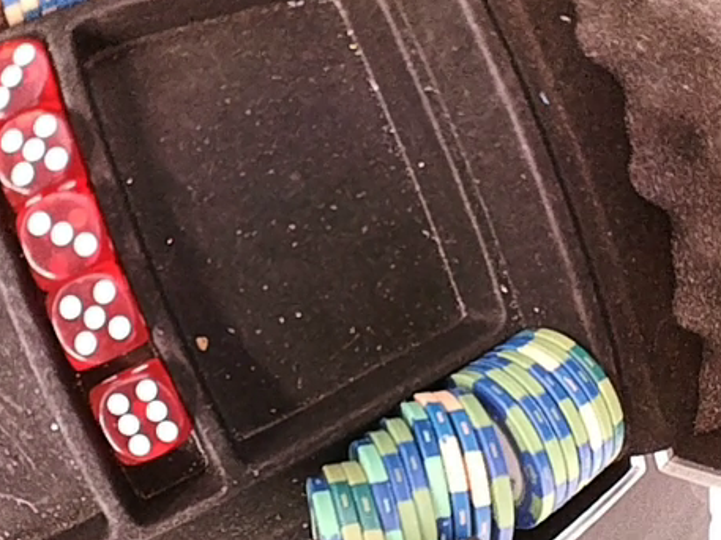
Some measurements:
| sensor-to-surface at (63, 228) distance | 3.5 inches |
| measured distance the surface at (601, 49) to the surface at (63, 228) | 4.5 inches |
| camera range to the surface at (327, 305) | 4.7 inches |
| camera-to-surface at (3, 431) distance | 3.6 inches |
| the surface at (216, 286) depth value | 4.4 inches |
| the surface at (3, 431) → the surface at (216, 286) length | 2.2 inches |
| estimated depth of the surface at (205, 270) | 4.3 inches |
